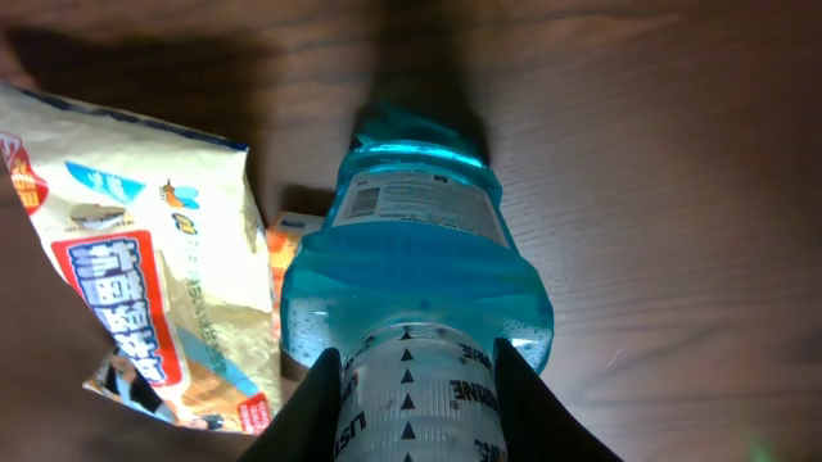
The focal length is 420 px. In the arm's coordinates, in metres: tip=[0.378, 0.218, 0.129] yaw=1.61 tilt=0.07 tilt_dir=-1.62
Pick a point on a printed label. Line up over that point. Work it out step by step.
Printed label: pixel (411, 199)
Where the gripper would land: (428, 185)
Offset right in the picture ≈ -0.003 m
Offset up in the picture ≈ 0.023 m, ignoring height (the point only appears below the landing spot because of the viewpoint)
Picture right, in the arm's axes = (cos(yaw), sin(yaw)) = (cos(1.61), sin(1.61)) = (-0.039, 0.999)
Picture up, in the arm's axes = (-sin(yaw), cos(yaw)) = (-0.999, -0.039)
Move = offset right · picture right + offset up · picture up = -0.003 · (-0.039, 0.999) + 0.023 · (-0.999, -0.039) = (-0.023, -0.004) m
New position = tip + move = (0.378, 0.218) + (-0.023, -0.004) = (0.355, 0.214) m
Length of the move = √((-0.023)² + (-0.004)²) = 0.023 m
Lined up already (within 0.02 m)? 0.023 ≥ 0.02, so no
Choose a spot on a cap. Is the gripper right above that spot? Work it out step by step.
Cap: pixel (418, 384)
Where the gripper would land: (428, 185)
Offset right in the picture ≈ 0.004 m
Offset up in the picture ≈ 0.014 m, ignoring height (the point only appears below the landing spot because of the viewpoint)
Picture right, in the arm's axes = (cos(yaw), sin(yaw)) = (cos(1.61), sin(1.61)) = (-0.039, 0.999)
Picture up, in the arm's axes = (-sin(yaw), cos(yaw)) = (-0.999, -0.039)
Move = offset right · picture right + offset up · picture up = 0.004 · (-0.039, 0.999) + 0.014 · (-0.999, -0.039) = (-0.014, 0.003) m
New position = tip + move = (0.378, 0.218) + (-0.014, 0.003) = (0.364, 0.221) m
Length of the move = √((-0.014)² + 0.003²) = 0.014 m
Lined up (within 0.02 m)? 0.014 < 0.02, so yes
